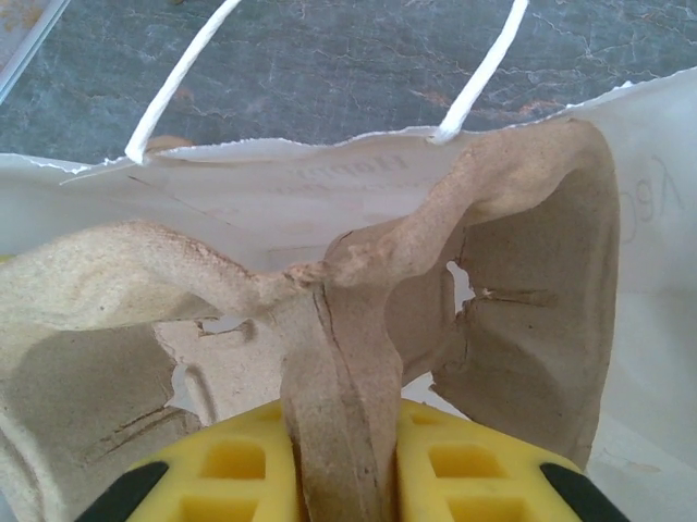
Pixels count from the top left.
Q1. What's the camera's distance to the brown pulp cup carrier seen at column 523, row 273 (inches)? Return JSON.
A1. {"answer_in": 5.0}

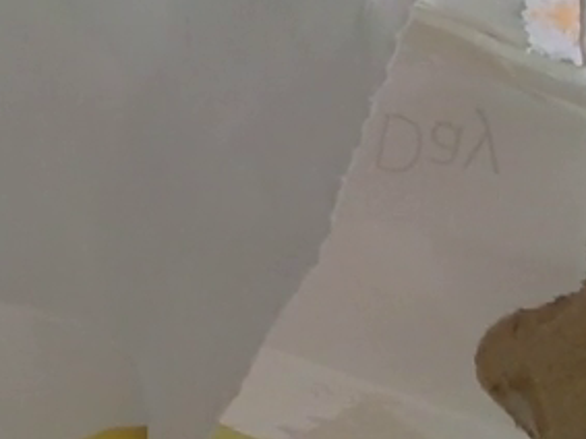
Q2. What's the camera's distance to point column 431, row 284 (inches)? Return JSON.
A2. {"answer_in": 8.9}

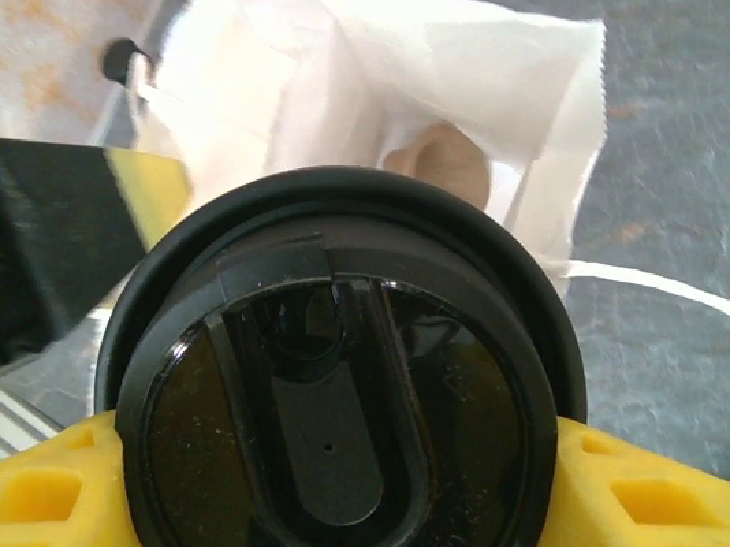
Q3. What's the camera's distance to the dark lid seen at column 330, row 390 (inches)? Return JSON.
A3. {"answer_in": 3.3}

